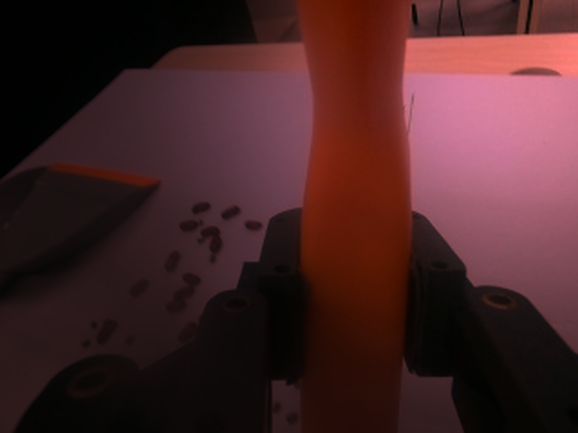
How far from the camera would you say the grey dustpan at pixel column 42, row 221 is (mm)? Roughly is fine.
404 mm
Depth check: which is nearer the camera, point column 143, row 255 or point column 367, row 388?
Point column 367, row 388
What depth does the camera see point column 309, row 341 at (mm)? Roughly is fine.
83 mm
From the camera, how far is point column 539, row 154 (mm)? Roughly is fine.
267 mm
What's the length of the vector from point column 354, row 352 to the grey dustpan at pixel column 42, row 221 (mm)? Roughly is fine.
415 mm
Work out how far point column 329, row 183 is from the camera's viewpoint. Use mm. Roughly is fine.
76 mm
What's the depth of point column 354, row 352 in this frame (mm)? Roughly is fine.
81 mm
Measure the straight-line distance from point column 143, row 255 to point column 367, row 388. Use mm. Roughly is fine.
280 mm
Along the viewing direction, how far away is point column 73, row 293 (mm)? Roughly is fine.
327 mm
